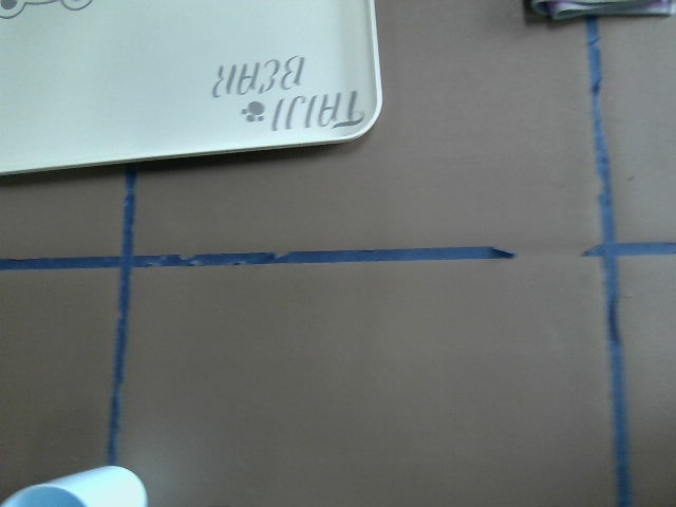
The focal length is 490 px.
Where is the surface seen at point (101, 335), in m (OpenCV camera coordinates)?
(-0.197, 0.069, 0.406)

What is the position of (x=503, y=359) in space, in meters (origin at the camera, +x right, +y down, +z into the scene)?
(0.128, 0.084, 0.382)

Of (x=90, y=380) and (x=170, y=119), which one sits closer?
(x=90, y=380)

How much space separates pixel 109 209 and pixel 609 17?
1.512ft

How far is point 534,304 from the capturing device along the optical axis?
1.268 feet

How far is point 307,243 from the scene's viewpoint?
1.329ft

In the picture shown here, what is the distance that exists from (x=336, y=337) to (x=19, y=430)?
27.2 cm

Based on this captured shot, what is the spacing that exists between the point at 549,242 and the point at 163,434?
0.35 m

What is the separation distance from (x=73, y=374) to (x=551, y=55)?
48.3cm

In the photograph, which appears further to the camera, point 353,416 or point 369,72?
point 369,72

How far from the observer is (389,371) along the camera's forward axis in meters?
0.39

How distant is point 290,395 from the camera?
389mm

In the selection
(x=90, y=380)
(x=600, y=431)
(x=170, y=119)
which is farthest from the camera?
(x=170, y=119)

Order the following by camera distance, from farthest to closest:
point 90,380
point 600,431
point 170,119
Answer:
point 170,119, point 90,380, point 600,431

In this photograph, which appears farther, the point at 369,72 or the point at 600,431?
the point at 369,72

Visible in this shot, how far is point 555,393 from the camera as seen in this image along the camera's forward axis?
376 millimetres

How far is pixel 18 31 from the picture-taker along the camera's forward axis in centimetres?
45.3

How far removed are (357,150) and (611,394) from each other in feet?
0.91

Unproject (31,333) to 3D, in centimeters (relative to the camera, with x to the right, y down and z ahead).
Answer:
(-26.0, 6.9, 41.0)

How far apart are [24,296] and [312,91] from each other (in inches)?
11.89

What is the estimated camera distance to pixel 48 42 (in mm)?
449

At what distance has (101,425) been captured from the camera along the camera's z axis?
39.5cm

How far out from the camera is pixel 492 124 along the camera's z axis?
0.41 meters
